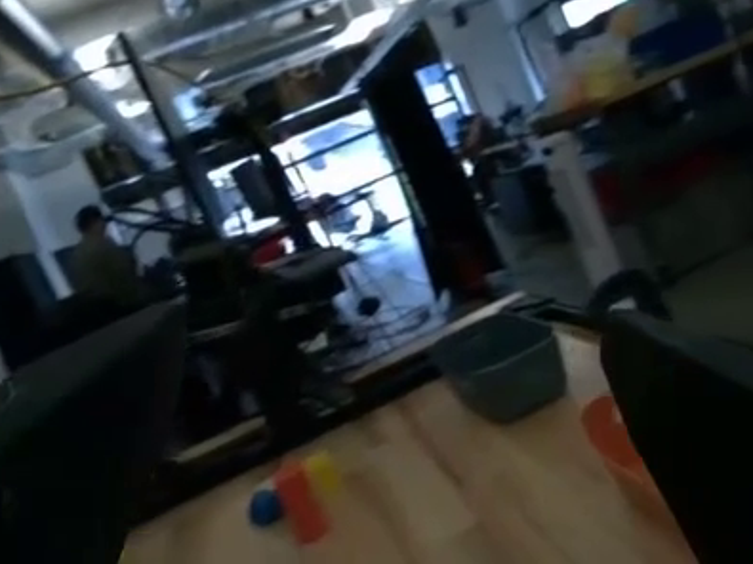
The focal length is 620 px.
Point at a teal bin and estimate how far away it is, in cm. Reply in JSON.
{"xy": [509, 376], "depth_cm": 58.4}
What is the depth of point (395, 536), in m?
0.493
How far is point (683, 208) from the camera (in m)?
3.358
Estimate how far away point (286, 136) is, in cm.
497.3
